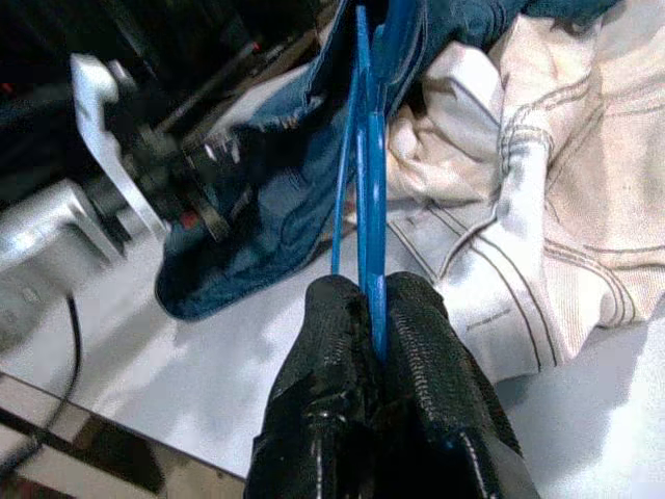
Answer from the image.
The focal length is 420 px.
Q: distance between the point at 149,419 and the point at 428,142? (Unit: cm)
26.9 cm
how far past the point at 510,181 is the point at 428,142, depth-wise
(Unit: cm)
10.4 cm
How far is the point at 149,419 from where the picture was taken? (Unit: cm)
28.6 cm
